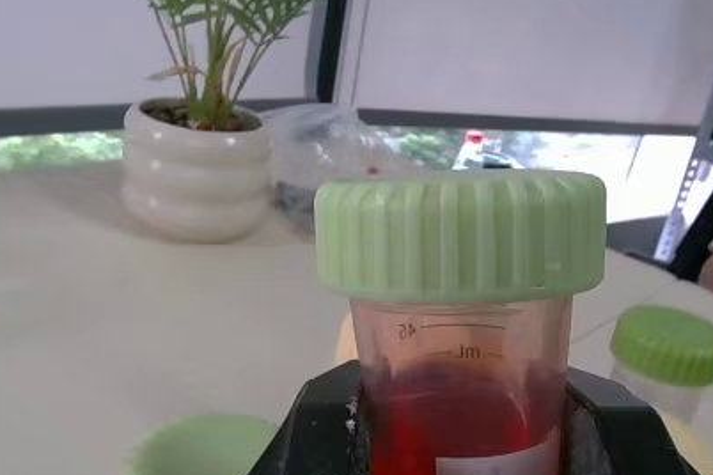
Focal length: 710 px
From end to end, how long is the green cap near column 477, row 236? Report lengths in m. Digits only.
0.031
Report the depth value at the green cap near column 477, row 236. Report lengths in m. Digits only.
0.069
What's the green cap near column 477, row 236's width? Report lengths in m. Digits only.
0.013
